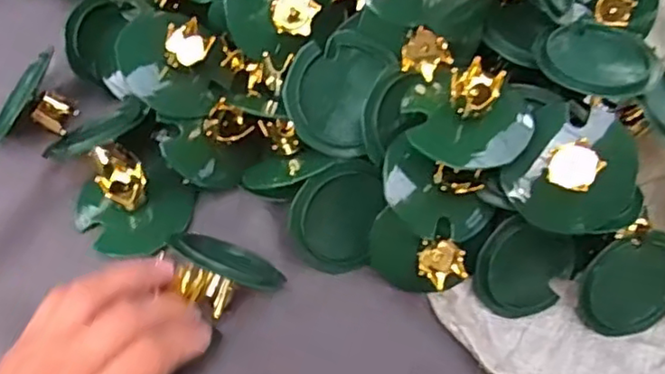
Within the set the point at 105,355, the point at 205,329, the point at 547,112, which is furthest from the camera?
the point at 547,112

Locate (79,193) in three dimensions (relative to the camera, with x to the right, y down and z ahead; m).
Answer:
(-0.172, 0.005, 0.430)

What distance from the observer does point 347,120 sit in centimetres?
40.4

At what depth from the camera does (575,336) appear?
421 millimetres

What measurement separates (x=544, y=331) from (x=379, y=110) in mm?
185

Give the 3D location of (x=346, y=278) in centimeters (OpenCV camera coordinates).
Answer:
(0.9, 6.0, 41.0)

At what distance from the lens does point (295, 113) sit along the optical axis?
1.295ft

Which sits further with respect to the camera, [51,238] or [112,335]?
[51,238]

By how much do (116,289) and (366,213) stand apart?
0.165 metres

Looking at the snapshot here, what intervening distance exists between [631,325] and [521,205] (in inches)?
4.82

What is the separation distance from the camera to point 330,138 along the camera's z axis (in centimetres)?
40.2

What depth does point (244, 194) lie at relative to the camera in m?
0.440

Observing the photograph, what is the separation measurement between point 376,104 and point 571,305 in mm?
194

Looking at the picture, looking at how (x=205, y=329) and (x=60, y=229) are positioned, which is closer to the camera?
(x=205, y=329)

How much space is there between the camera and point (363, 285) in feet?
1.342

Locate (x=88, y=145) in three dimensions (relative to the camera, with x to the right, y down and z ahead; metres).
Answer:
(-0.155, -0.026, 0.403)

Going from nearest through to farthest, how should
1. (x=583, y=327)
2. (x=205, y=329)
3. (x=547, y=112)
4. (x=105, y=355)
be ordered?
1. (x=105, y=355)
2. (x=205, y=329)
3. (x=547, y=112)
4. (x=583, y=327)

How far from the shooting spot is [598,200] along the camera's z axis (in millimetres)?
385

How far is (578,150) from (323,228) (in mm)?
160

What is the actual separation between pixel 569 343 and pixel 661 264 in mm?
81

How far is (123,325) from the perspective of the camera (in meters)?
0.302

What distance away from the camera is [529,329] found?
42.3cm

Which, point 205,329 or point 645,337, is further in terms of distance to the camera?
point 645,337
